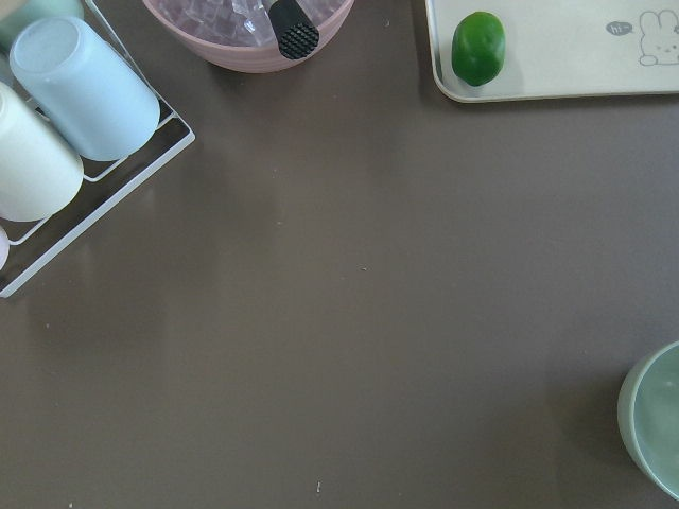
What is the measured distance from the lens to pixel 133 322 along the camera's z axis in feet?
1.449

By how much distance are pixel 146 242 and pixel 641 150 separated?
0.486 m

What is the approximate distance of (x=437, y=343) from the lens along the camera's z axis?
44.7 centimetres

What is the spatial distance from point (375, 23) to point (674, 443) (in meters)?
0.483

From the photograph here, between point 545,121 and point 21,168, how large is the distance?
17.83 inches

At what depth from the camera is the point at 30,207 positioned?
1.168 ft

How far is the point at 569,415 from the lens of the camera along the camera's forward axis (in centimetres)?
43.9

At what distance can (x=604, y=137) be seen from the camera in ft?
1.599

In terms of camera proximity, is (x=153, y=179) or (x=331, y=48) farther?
(x=331, y=48)

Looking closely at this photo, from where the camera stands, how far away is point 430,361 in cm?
44.4

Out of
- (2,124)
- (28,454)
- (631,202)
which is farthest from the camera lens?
(631,202)

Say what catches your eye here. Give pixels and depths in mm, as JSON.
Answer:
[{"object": "pink ice bowl", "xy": [248, 31], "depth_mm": 433}]

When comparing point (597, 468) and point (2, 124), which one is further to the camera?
point (597, 468)

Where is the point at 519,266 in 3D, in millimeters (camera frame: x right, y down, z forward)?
(168, 9, 462)

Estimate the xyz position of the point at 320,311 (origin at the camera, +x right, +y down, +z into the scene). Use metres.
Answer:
(-0.017, 0.049, 0.448)

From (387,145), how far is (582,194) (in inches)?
7.64

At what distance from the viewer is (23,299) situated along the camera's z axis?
17.41 inches

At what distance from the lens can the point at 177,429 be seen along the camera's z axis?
42.7cm
